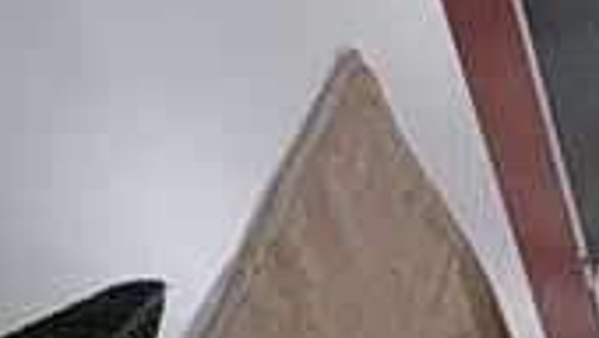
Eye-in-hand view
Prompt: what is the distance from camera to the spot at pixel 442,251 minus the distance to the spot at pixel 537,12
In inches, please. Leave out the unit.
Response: -110.1

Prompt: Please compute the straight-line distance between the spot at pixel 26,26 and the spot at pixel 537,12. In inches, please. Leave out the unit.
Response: 132.4

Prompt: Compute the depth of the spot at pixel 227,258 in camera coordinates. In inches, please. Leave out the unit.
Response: 16.1

